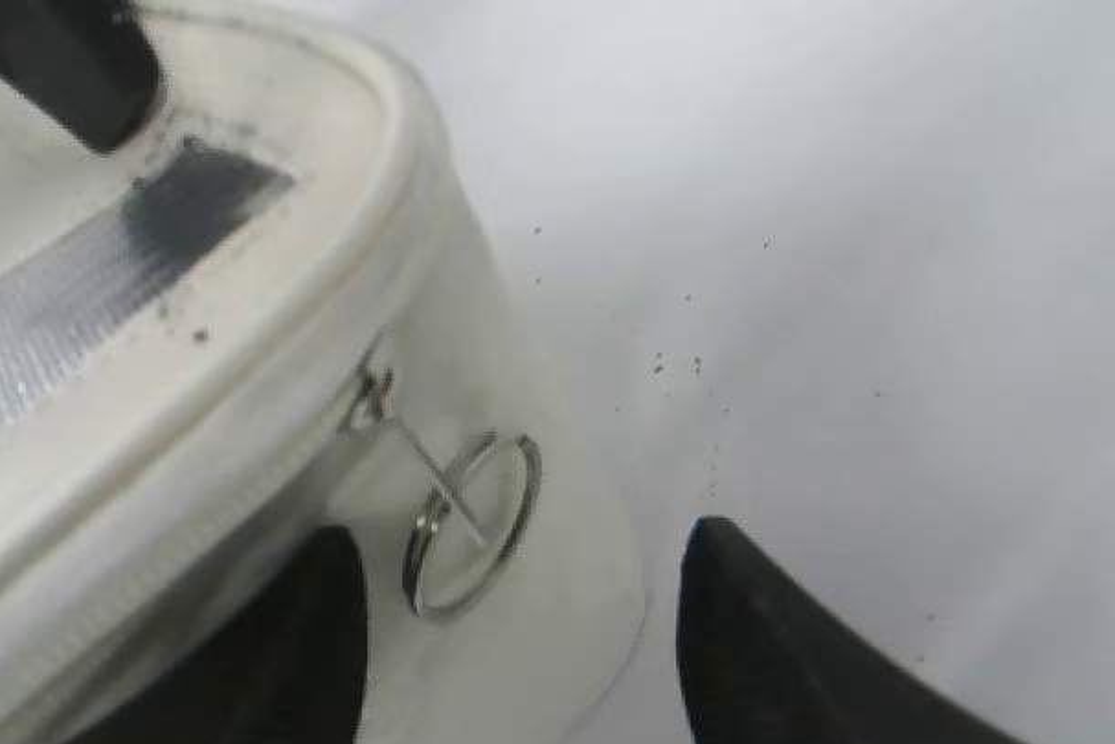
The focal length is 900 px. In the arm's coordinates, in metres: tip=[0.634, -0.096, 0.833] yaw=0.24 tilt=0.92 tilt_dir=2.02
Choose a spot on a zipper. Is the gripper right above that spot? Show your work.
Zipper: pixel (373, 399)
Going straight down, the gripper lands at: (632, 701)
Gap right in the picture ≈ -0.009 m
Gap up in the picture ≈ 0.015 m
Picture right, in the arm's axes = (cos(yaw), sin(yaw)) = (cos(0.24), sin(0.24)) = (0.971, 0.238)
Picture up, in the arm's axes = (-sin(yaw), cos(yaw)) = (-0.238, 0.971)
Move = gap right * picture right + gap up * picture up = -0.009 * (0.971, 0.238) + 0.015 * (-0.238, 0.971) = (-0.012, 0.012) m
Goal = tip + move = (0.634, -0.096) + (-0.012, 0.012) = (0.622, -0.084) m
Length of the move = sqrt((-0.012)^2 + 0.012^2) = 0.017 m
Lined up (within 0.02 m)? 0.017 < 0.02, so yes
